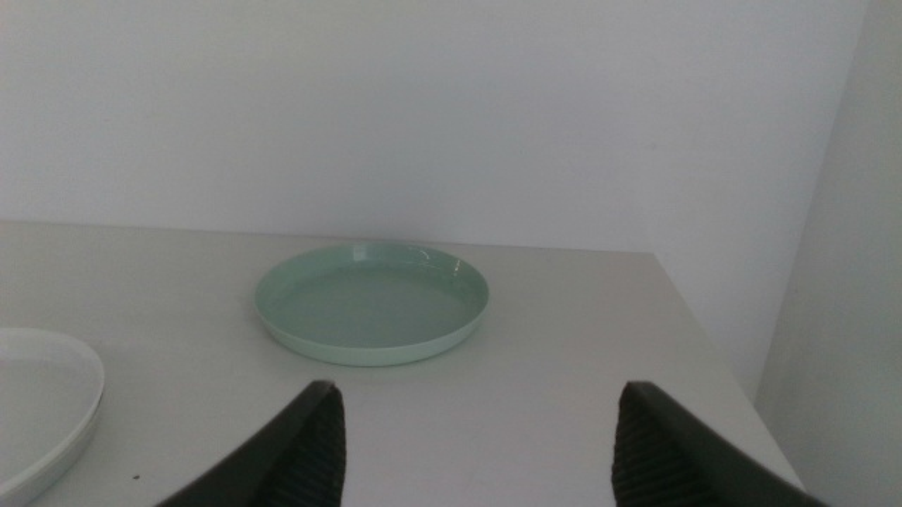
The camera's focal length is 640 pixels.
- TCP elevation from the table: 170 mm
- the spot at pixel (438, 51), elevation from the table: 192 mm
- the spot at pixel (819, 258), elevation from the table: 22 mm
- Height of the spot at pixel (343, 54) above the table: 186 mm
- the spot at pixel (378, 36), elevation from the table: 202 mm
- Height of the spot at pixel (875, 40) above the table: 217 mm
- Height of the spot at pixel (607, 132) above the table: 125 mm
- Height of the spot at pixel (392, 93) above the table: 153 mm
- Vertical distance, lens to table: 245 mm
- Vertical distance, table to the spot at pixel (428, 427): 0 mm
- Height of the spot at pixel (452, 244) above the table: 0 mm
